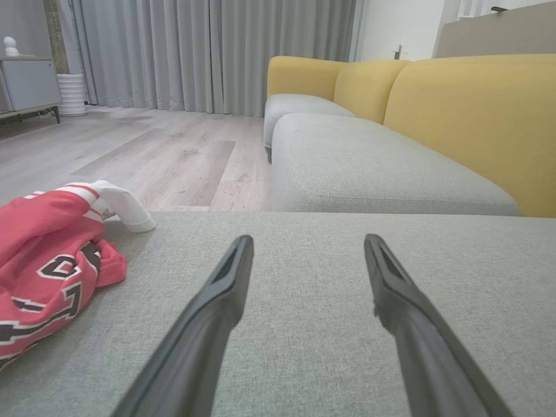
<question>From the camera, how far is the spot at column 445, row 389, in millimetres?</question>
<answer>~53mm</answer>
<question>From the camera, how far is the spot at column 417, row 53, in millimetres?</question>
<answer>~1781mm</answer>
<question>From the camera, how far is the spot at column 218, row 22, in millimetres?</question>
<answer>~3134mm</answer>
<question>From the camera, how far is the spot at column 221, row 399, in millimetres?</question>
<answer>~156mm</answer>
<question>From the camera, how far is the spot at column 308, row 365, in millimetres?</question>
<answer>~176mm</answer>
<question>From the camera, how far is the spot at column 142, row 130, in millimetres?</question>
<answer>~2443mm</answer>
